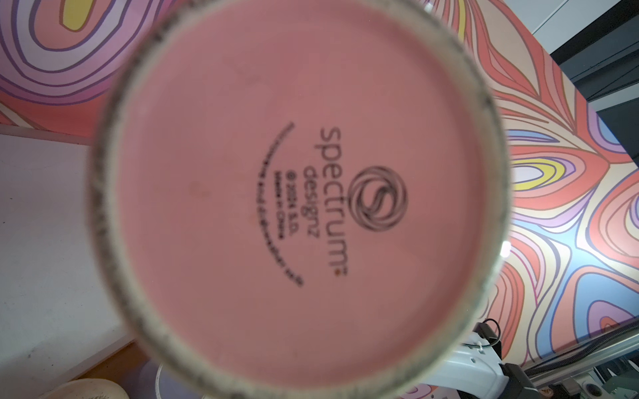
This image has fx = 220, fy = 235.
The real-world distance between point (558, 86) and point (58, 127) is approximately 109.2 centimetres.
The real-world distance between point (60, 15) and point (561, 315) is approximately 114.5 centimetres.
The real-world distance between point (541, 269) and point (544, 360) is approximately 22.6 centimetres.
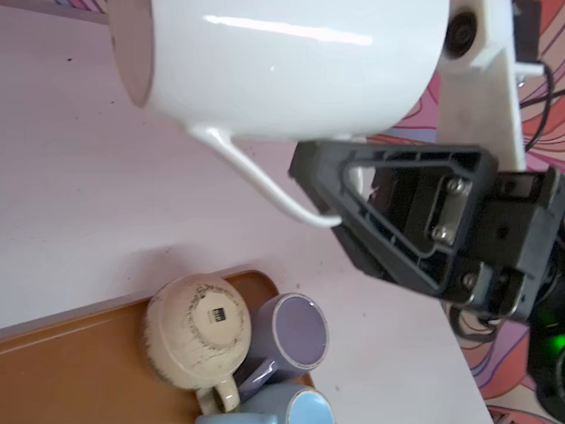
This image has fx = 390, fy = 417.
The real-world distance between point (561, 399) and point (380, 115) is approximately 20.8 centimetres.
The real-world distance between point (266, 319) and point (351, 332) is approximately 21.4 centimetres.
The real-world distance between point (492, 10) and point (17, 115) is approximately 42.0 centimetres.
